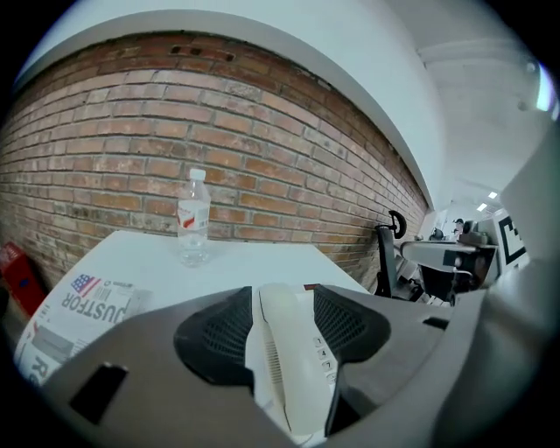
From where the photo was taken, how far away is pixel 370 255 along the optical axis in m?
0.979

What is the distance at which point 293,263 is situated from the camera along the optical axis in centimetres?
43.4

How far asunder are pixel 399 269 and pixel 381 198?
1.911m

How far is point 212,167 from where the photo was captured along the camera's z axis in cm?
36.2

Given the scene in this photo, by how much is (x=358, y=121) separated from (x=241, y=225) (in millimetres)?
725

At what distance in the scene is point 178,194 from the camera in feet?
1.132

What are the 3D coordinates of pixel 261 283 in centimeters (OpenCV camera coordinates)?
(-5.0, 15.1, 31.0)

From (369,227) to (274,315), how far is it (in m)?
0.905

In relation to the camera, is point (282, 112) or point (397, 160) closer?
point (282, 112)

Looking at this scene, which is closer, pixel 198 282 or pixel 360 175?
pixel 198 282

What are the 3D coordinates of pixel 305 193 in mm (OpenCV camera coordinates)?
(100, -120, 524)

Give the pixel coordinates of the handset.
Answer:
(285, 349)

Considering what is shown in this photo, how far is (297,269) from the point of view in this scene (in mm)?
410

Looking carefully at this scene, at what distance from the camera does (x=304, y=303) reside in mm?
197

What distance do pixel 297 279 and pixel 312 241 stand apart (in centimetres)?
30.1

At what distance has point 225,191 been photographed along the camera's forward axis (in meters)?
0.403

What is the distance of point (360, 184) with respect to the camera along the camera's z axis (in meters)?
0.634

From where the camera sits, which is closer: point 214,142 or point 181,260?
point 181,260
